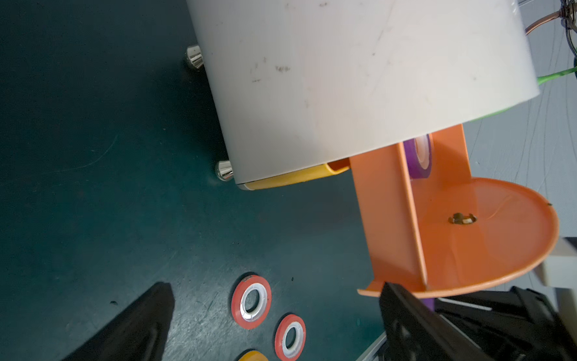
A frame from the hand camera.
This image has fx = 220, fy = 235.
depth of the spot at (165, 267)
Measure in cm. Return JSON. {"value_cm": 20.6}
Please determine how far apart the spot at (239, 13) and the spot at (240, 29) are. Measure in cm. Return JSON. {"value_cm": 0.8}
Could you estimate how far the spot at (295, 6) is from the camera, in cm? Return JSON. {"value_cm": 11.0}
